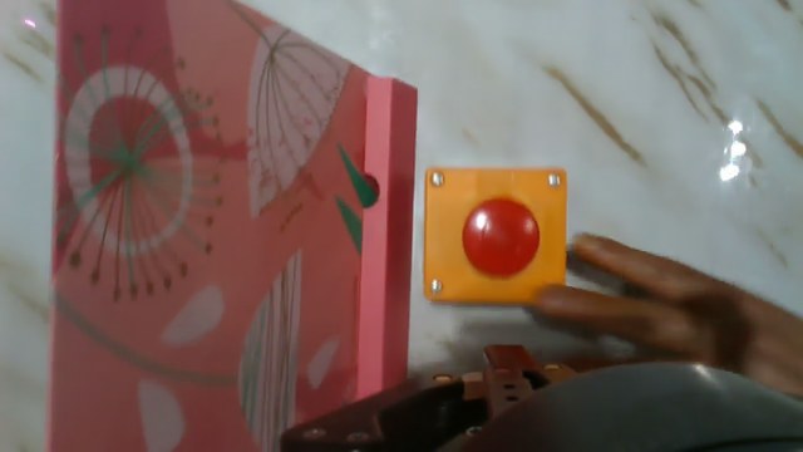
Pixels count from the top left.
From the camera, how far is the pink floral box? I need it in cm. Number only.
24.3
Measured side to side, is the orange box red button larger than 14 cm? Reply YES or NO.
NO
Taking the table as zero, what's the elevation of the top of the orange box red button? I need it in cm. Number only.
7.3
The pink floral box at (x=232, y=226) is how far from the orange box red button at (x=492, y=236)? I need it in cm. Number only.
13.4
